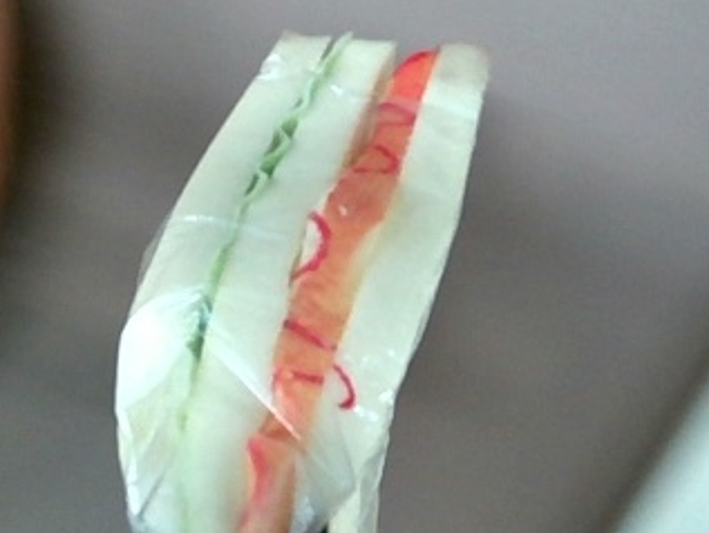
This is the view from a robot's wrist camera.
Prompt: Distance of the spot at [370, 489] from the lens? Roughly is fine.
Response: 14 centimetres

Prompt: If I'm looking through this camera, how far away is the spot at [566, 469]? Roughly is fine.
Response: 29 centimetres

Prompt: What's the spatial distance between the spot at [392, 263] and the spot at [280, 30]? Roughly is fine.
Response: 13 centimetres

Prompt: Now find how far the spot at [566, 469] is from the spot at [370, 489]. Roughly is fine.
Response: 17 centimetres

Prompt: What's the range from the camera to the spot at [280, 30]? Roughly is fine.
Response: 26 centimetres

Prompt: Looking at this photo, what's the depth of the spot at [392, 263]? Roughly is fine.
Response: 15 centimetres

